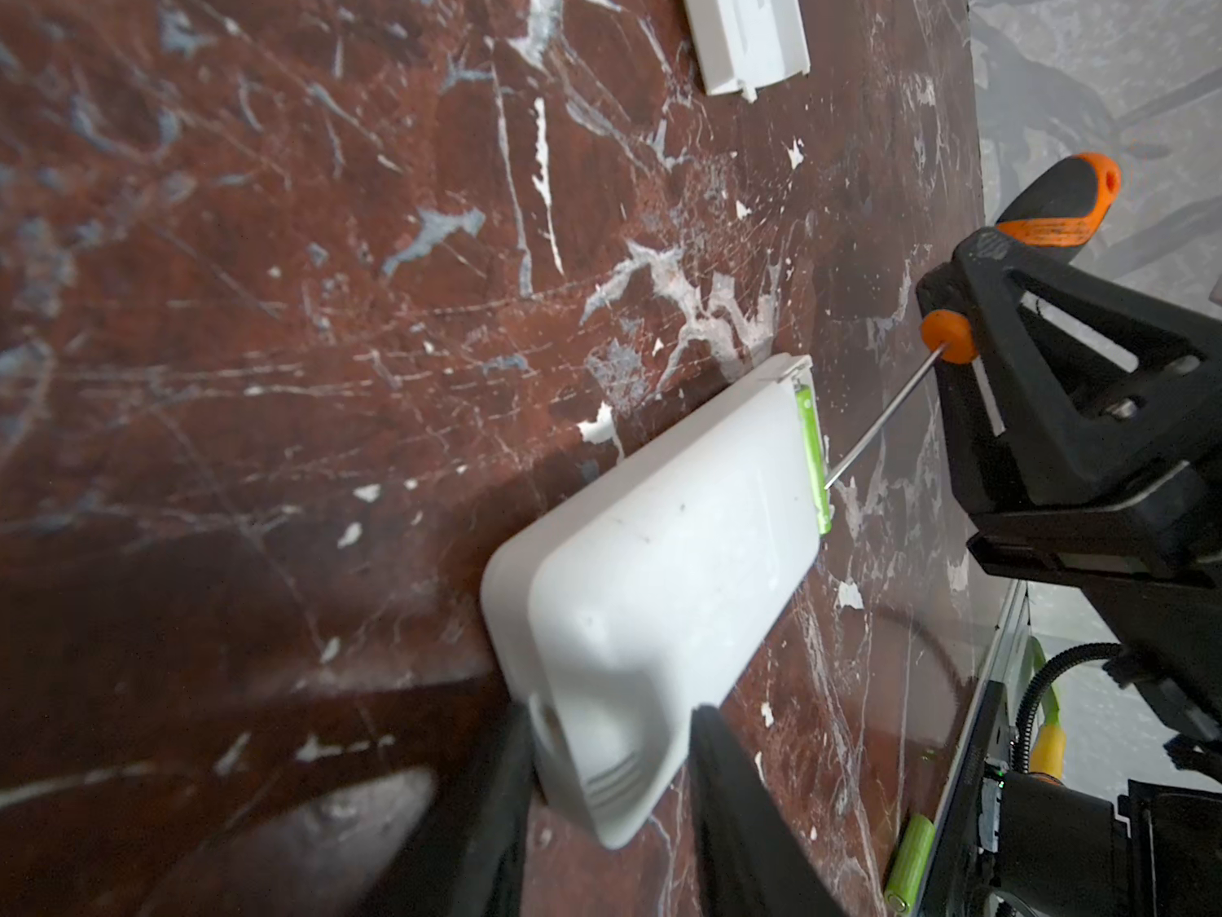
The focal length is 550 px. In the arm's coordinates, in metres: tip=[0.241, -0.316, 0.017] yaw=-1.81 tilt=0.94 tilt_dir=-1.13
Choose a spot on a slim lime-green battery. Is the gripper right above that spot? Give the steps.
Slim lime-green battery: pixel (911, 861)
Going straight down, the gripper lands at: (601, 743)
Error right in the image ≈ 0.204 m
Error up in the image ≈ -0.117 m
Image right, in the arm's axes = (cos(yaw), sin(yaw)) = (cos(-1.81), sin(-1.81)) = (-0.237, -0.972)
Image up, in the arm's axes = (-sin(yaw), cos(yaw)) = (0.972, -0.237)
Move = error right × image right + error up × image up = 0.204 × (-0.237, -0.972) + (-0.117) × (0.972, -0.237) = (-0.162, -0.171) m
Target = tip + move = (0.241, -0.316) + (-0.162, -0.171) = (0.079, -0.487) m
Distance to move = √((-0.162)² + (-0.171)²) = 0.236 m
Lined up (within 0.02 m)? 0.236 ≥ 0.02, so no
